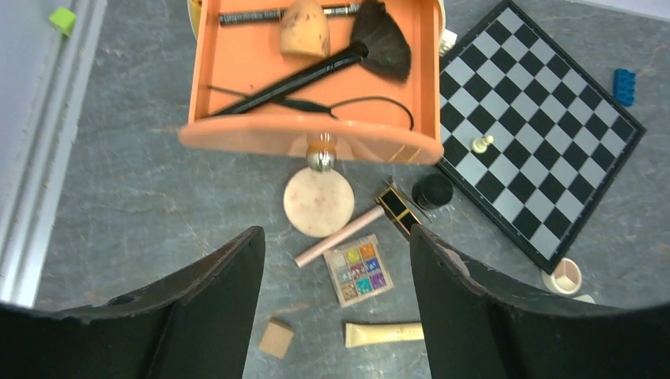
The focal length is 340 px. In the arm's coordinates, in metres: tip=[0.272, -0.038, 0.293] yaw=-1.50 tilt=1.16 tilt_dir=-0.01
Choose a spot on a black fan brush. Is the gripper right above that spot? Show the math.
Black fan brush: pixel (378, 49)
Going straight down, the gripper lands at: (297, 265)
Offset right in the image ≈ 0.053 m
Offset up in the image ≈ 0.172 m
Image right, in the arm's axes = (cos(yaw), sin(yaw)) = (cos(-1.50), sin(-1.50)) = (0.071, -0.997)
Image up, in the arm's axes = (-sin(yaw), cos(yaw)) = (0.997, 0.071)
Move = offset right × image right + offset up × image up = 0.053 × (0.071, -0.997) + 0.172 × (0.997, 0.071) = (0.175, -0.041) m
New position = tip + move = (0.272, -0.038) + (0.175, -0.041) = (0.447, -0.079) m
Distance to move = √(0.175² + (-0.041)²) = 0.180 m
Lined up (within 0.02 m)? 0.180 ≥ 0.02, so no
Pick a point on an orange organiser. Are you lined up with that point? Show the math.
Orange organiser: pixel (240, 62)
Going straight down, the gripper lands at: (297, 265)
Offset right in the image ≈ -0.060 m
Offset up in the image ≈ 0.154 m
Image right, in the arm's axes = (cos(yaw), sin(yaw)) = (cos(-1.50), sin(-1.50)) = (0.071, -0.997)
Image up, in the arm's axes = (-sin(yaw), cos(yaw)) = (0.997, 0.071)
Move = offset right × image right + offset up × image up = -0.060 × (0.071, -0.997) + 0.154 × (0.997, 0.071) = (0.149, 0.071) m
New position = tip + move = (0.272, -0.038) + (0.149, 0.071) = (0.421, 0.033) m
Distance to move = √(0.149² + 0.071²) = 0.165 m
Lined up (within 0.02 m)? 0.165 ≥ 0.02, so no
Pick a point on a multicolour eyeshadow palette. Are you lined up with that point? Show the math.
Multicolour eyeshadow palette: pixel (361, 279)
Going straight down, the gripper lands at: (297, 265)
Offset right in the image ≈ 0.079 m
Offset up in the image ≈ -0.017 m
Image right, in the arm's axes = (cos(yaw), sin(yaw)) = (cos(-1.50), sin(-1.50)) = (0.071, -0.997)
Image up, in the arm's axes = (-sin(yaw), cos(yaw)) = (0.997, 0.071)
Move = offset right × image right + offset up × image up = 0.079 × (0.071, -0.997) + (-0.017) × (0.997, 0.071) = (-0.011, -0.080) m
New position = tip + move = (0.272, -0.038) + (-0.011, -0.080) = (0.261, -0.118) m
Distance to move = √((-0.011)² + (-0.080)²) = 0.081 m
Lined up (within 0.02 m)? 0.081 ≥ 0.02, so no
